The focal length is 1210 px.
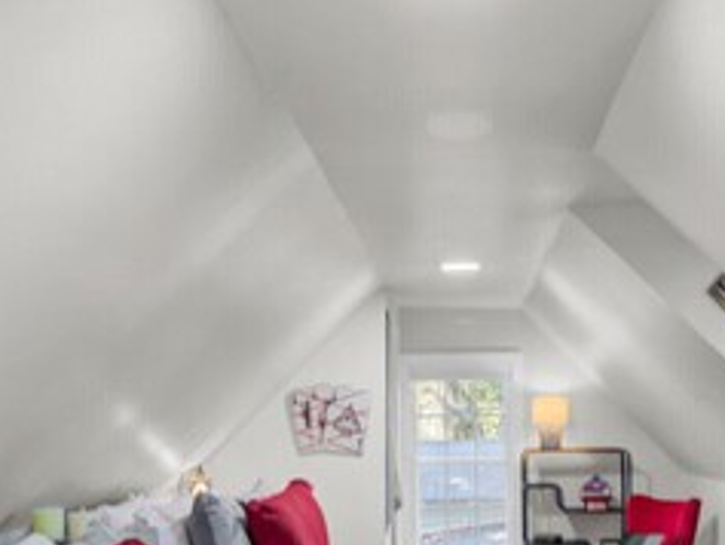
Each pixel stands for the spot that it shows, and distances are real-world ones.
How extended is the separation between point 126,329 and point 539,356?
15.5 feet

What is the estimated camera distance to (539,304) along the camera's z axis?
7476 millimetres

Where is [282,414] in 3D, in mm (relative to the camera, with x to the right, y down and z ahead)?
(-465, 848, 7212)

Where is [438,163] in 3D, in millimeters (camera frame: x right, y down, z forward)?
(254, -347, 4005)

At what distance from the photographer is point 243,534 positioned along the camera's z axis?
4.60 meters

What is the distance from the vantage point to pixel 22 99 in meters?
2.11

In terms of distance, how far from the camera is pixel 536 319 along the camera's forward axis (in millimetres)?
7932

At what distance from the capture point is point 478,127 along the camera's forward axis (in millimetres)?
3553

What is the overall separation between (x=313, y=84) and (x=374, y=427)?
4.10 metres

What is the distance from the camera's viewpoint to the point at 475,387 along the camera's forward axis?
8.13 m

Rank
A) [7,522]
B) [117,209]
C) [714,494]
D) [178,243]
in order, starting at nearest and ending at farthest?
[117,209], [178,243], [7,522], [714,494]

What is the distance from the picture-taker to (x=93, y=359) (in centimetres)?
360

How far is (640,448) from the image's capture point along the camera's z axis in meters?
7.87

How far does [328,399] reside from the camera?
7154mm

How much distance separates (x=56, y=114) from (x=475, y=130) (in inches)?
62.6

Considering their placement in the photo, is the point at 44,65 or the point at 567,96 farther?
the point at 567,96

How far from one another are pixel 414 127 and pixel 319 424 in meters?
3.83

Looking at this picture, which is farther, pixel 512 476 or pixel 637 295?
pixel 512 476

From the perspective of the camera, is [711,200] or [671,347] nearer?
[711,200]

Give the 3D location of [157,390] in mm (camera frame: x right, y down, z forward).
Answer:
(-761, 447, 4612)

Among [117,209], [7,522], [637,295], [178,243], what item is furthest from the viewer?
[637,295]

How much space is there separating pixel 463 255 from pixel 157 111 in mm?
3310

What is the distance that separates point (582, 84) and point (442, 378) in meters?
5.10
